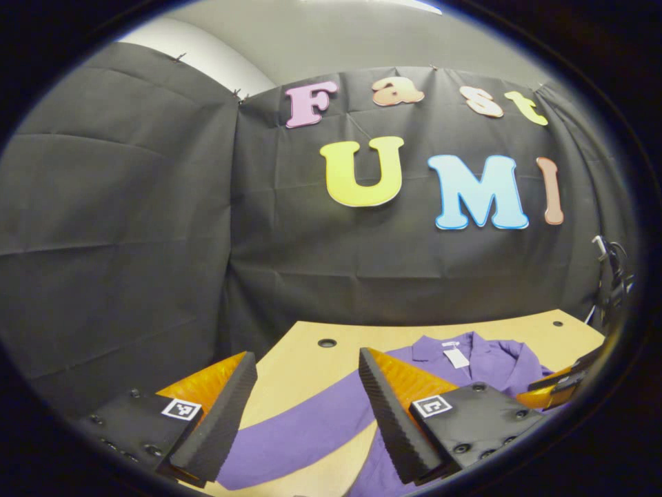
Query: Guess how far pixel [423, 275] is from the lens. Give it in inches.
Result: 30.7 inches.
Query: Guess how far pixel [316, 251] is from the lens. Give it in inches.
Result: 37.3 inches.
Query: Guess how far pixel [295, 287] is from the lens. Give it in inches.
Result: 38.3 inches.
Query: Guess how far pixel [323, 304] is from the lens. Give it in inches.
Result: 36.2 inches.
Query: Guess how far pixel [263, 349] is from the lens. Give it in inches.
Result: 41.2 inches.
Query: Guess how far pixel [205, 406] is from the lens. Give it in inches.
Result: 2.5 inches.
